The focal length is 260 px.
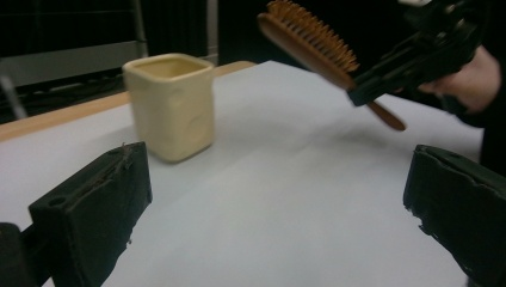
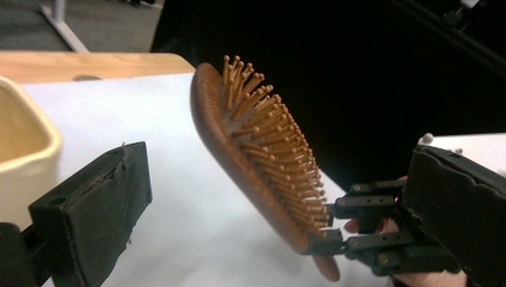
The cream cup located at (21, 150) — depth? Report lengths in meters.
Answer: Depth: 0.183 m.
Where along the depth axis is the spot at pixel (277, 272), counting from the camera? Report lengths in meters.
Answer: The camera is 0.296 m from the spot at pixel (277, 272).
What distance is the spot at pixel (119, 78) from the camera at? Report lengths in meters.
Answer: The depth is 0.436 m.
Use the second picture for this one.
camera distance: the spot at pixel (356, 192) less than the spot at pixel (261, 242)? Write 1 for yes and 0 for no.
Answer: 1
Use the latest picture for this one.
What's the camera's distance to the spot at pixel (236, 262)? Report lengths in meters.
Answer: Depth: 0.280 m.
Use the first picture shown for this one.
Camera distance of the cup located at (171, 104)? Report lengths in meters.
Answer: About 0.275 m.
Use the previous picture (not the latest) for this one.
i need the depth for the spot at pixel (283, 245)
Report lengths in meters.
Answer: It's roughly 0.238 m from the lens.
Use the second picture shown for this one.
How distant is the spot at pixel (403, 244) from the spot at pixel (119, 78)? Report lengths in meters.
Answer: They're about 0.456 m apart.
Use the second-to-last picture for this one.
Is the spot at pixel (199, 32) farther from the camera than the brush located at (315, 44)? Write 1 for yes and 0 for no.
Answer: 1
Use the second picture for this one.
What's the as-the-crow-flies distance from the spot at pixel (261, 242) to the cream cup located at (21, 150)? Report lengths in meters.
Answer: Just about 0.247 m.
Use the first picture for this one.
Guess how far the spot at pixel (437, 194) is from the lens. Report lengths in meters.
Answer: Close to 0.076 m.
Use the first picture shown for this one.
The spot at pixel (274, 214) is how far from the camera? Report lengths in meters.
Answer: Around 0.268 m.
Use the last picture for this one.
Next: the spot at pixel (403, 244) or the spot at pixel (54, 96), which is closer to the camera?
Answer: Should be the spot at pixel (403, 244).
